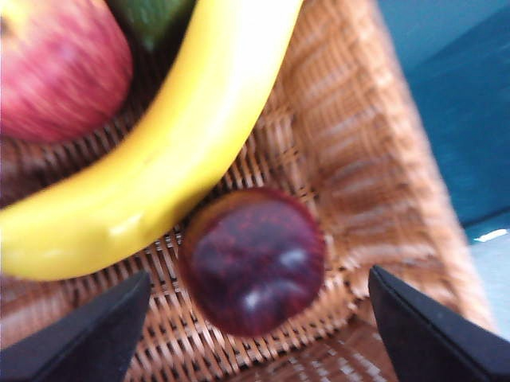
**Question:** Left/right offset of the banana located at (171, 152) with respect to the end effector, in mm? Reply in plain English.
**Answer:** In the left-right direction, the banana located at (171, 152) is displaced from the claw by 37 millimeters left.

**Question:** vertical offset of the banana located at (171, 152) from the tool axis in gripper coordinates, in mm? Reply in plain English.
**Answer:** The TCP, moving up or down in the gripper's frame to center on the banana located at (171, 152), needs to go 35 millimeters up.

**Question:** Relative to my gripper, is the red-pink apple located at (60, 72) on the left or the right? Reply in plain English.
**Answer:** Relative to the gripper, the red-pink apple located at (60, 72) is on the left.

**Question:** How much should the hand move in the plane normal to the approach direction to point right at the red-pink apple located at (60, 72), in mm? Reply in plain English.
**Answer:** In the end effector's frame, pointing the fingers straight at the red-pink apple located at (60, 72) calls for a shift of 70 millimeters left and 66 millimeters up.

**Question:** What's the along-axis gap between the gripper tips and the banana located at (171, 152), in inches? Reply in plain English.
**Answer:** The forward distance from the fingertips along the gripper's axis to the banana located at (171, 152) is 1.4 inches.

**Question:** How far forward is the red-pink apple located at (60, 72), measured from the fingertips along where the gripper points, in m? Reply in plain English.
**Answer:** The gripper's remaining advance to be level with the red-pink apple located at (60, 72) is 0.027 meters.

